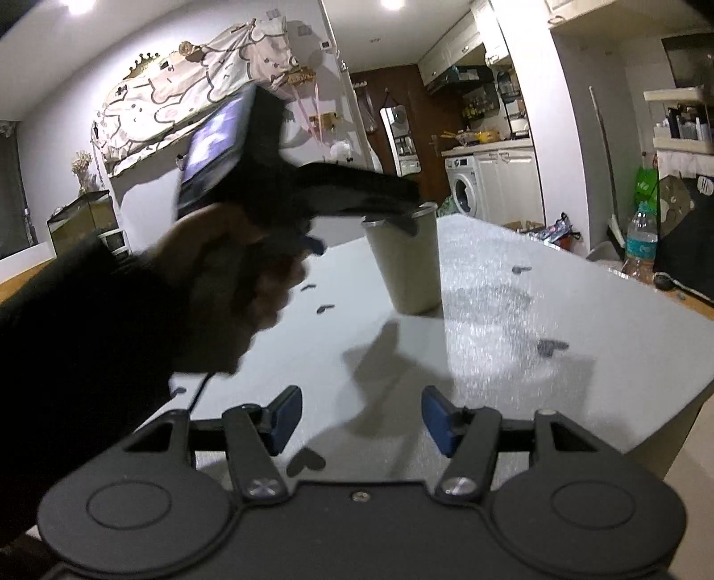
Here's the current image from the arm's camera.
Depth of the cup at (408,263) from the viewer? I'd estimate 32.5cm.
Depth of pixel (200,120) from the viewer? I'd estimate 106.3cm.
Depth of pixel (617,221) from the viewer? I'd estimate 125.8cm.
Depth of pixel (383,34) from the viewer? I'd estimate 193.0cm.
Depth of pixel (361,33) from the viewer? I'd estimate 185.2cm.
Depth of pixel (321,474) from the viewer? I'd estimate 18.7cm.
